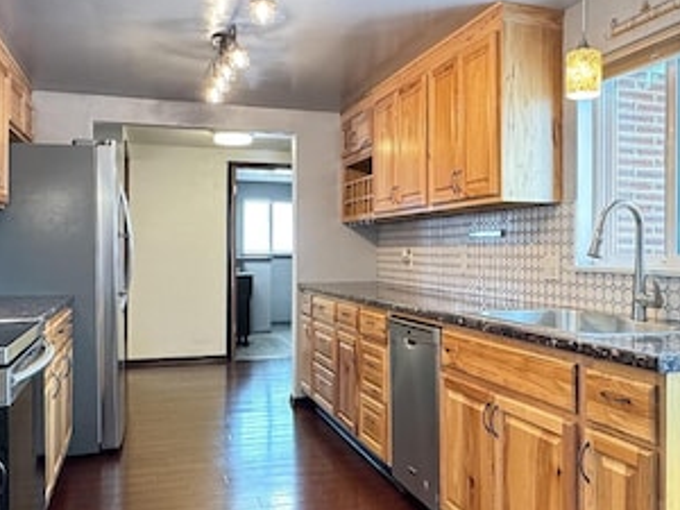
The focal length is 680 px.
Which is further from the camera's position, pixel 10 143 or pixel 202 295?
pixel 202 295

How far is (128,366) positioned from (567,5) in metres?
5.39

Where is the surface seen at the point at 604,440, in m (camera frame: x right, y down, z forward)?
(0.70, 0.49, 1.74)

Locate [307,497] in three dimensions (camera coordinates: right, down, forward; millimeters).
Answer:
(-142, 1117, 3127)

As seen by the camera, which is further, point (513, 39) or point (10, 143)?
point (10, 143)

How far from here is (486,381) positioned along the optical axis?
7.73 ft

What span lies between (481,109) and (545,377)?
1.47 metres

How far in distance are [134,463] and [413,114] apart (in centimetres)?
241

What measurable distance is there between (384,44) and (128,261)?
6.71 ft

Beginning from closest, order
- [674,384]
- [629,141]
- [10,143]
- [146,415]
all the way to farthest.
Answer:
1. [674,384]
2. [629,141]
3. [10,143]
4. [146,415]

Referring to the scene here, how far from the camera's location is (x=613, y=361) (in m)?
1.70

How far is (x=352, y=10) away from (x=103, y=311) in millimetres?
2104

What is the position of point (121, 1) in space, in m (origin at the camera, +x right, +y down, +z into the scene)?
(-0.92, -1.08, 3.03)

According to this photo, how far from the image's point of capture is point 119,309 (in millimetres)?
4118

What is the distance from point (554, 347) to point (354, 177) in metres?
3.31

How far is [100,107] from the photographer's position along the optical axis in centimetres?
477

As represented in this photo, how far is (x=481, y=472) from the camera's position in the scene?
7.81 ft

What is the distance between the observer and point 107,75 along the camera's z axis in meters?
4.29

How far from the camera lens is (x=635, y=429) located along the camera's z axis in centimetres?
162

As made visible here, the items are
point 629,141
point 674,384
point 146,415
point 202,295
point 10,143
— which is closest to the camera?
point 674,384

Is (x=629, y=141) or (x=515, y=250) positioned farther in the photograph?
(x=515, y=250)

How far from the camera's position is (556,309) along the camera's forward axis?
294 cm

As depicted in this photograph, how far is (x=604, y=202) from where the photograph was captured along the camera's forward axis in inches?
111
